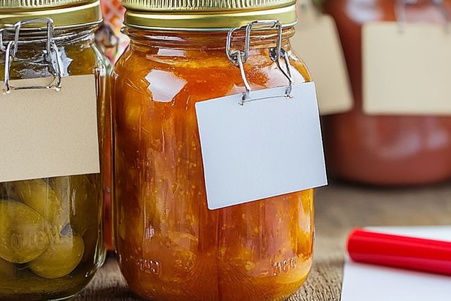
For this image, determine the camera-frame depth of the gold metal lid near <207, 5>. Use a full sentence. The photo places the gold metal lid near <207, 5> at a depth of 62.4 cm.
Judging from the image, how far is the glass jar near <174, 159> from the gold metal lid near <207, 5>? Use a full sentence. The distance of the glass jar near <174, 159> from the gold metal lid near <207, 5> is about 6.4 cm.
